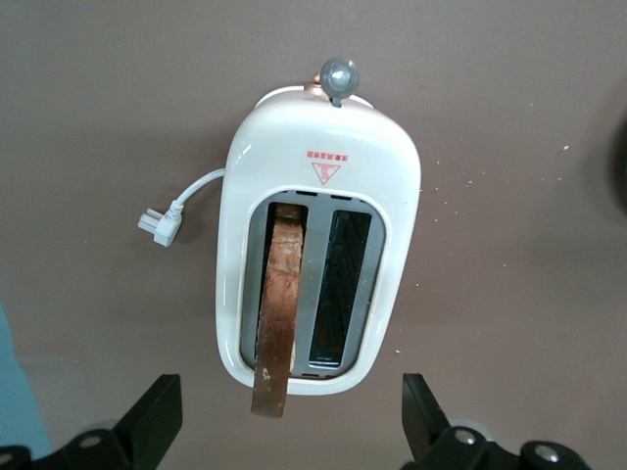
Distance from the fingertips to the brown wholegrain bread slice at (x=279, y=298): 4 centimetres.
